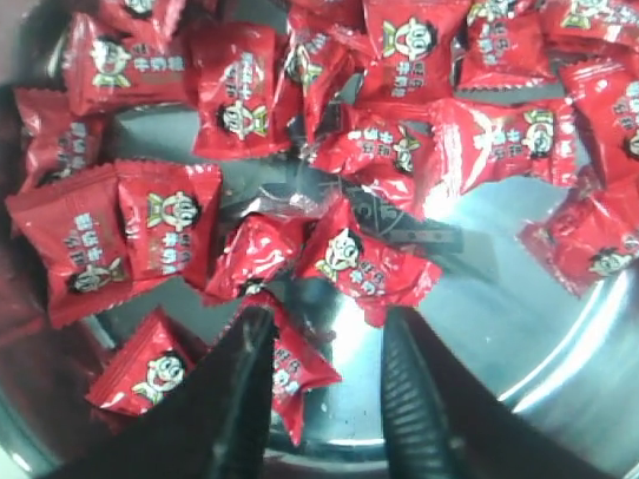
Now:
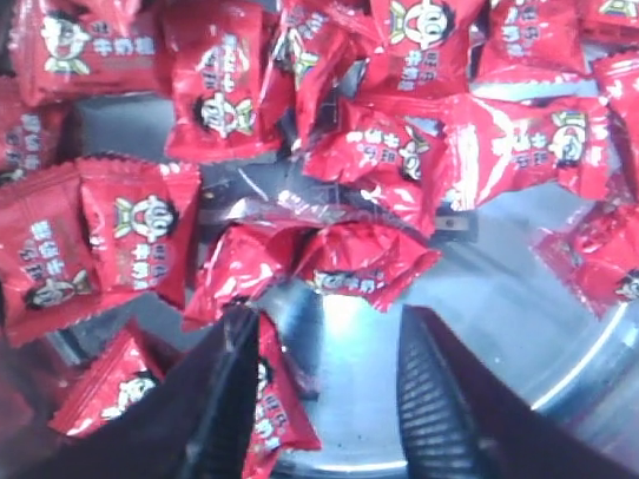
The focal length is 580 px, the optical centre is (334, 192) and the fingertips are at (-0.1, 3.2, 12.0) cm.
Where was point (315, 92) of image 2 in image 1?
[320, 97]
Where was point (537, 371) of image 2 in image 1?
[524, 347]
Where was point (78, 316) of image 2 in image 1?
[112, 301]
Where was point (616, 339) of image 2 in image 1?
[594, 316]
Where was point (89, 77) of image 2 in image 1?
[129, 89]
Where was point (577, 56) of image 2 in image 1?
[542, 62]
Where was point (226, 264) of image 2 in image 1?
[244, 249]
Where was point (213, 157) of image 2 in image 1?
[233, 156]
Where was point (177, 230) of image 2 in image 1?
[200, 222]
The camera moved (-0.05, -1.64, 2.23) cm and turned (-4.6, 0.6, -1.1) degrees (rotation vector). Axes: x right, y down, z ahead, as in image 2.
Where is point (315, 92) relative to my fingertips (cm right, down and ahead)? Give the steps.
Match in image 1: (320, 97)
Lens distortion: small
With the camera's turn undone = (320, 97) rotated by (4.6, -0.6, 1.1) degrees = (316, 48)
Disparity in y = 48 - 92 = -44 px
Pixels from centre = 48 - 192 = -144 px
Depth = (focal length * move down - pixels from centre * move ahead) / disparity = (580 * (-1.64) - (-144) * 2.23) / (-44) = (-951.2 - (-321.12)) / (-44) = -630.08 / (-44) = 14.3 cm
Right of the camera = (x - centre x) * depth / focal length = (315 - 334) * 14.3 / 580 = -0.5 cm
Down from the camera = (y - centre y) * depth / focal length = (92 - 192) * 14.3 / 580 = -2.5 cm
Offset = (right, down, depth) - fingertips = (-0.5, -2.5, 14.3) - (-0.1, 3.2, 12.0) = (-0.4, -5.7, 2.3) cm
Between the fingers? no
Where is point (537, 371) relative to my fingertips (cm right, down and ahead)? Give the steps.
Match in image 1: (524, 347)
Lens distortion: small
With the camera's turn undone = (524, 347) rotated by (4.6, -0.6, 1.1) degrees = (511, 301)
Disparity in y = 301 - 371 = -70 px
Pixels from centre = 301 - 192 = 109 px
Depth = (focal length * move down - pixels from centre * move ahead) / disparity = (580 * (-1.64) - 109 * 2.23) / (-70) = (-951.2 - 243.07) / (-70) = -1194.27 / (-70) = 17.1 cm
Right of the camera = (x - centre x) * depth / focal length = (537 - 334) * 17.1 / 580 = 6.0 cm
Down from the camera = (y - centre y) * depth / focal length = (371 - 192) * 17.1 / 580 = 5.3 cm
Offset = (right, down, depth) - fingertips = (6.0, 5.3, 17.1) - (-0.1, 3.2, 12.0) = (6.1, 2.1, 5.1) cm
Between the fingers? no
